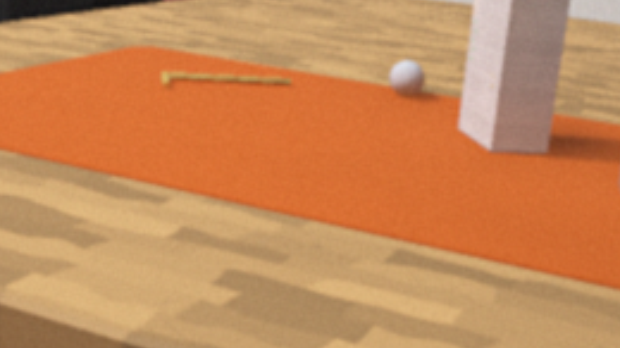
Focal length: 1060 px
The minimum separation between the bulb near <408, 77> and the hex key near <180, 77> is 5 centimetres.
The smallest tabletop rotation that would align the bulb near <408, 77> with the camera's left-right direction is 81°.
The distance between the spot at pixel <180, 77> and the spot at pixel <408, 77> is 12 centimetres.
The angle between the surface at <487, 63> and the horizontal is 90°.
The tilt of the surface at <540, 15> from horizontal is 90°.
